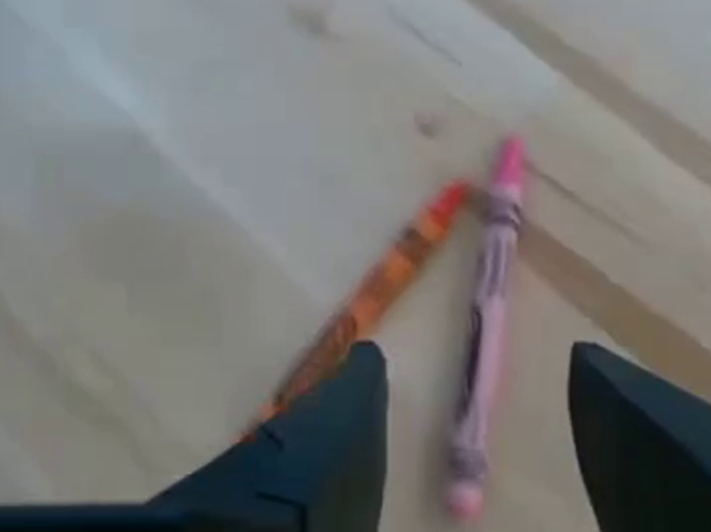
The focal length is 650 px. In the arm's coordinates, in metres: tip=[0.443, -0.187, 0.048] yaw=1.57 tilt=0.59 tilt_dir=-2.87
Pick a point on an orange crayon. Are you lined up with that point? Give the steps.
Orange crayon: pixel (395, 271)
Going straight down, the gripper lands at: (507, 376)
Error right in the picture ≈ -0.027 m
Error up in the picture ≈ 0.026 m
Picture right, in the arm's axes = (cos(yaw), sin(yaw)) = (cos(1.57), sin(1.57)) = (0.001, 1.000)
Picture up, in the arm's axes = (-sin(yaw), cos(yaw)) = (-1.000, 0.001)
Move = error right * picture right + error up * picture up = -0.027 * (0.001, 1.000) + 0.026 * (-1.000, 0.001) = (-0.026, -0.027) m
Goal = tip + move = (0.443, -0.187) + (-0.026, -0.027) = (0.417, -0.214) m
Distance to move = sqrt((-0.026)^2 + (-0.027)^2) = 0.037 m
Lined up (within 0.02 m)? 0.037 >= 0.02, so no
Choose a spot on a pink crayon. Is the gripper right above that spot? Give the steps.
Pink crayon: pixel (469, 465)
Going straight down, the gripper lands at: (507, 376)
Error right in the picture ≈ -0.009 m
Error up in the picture ≈ -0.021 m
Picture right, in the arm's axes = (cos(yaw), sin(yaw)) = (cos(1.57), sin(1.57)) = (0.001, 1.000)
Picture up, in the arm's axes = (-sin(yaw), cos(yaw)) = (-1.000, 0.001)
Move = error right * picture right + error up * picture up = -0.009 * (0.001, 1.000) + (-0.021) * (-1.000, 0.001) = (0.021, -0.009) m
Goal = tip + move = (0.443, -0.187) + (0.021, -0.009) = (0.464, -0.196) m
Distance to move = sqrt(0.021^2 + (-0.009)^2) = 0.023 m
Lined up (within 0.02 m)? 0.023 >= 0.02, so no
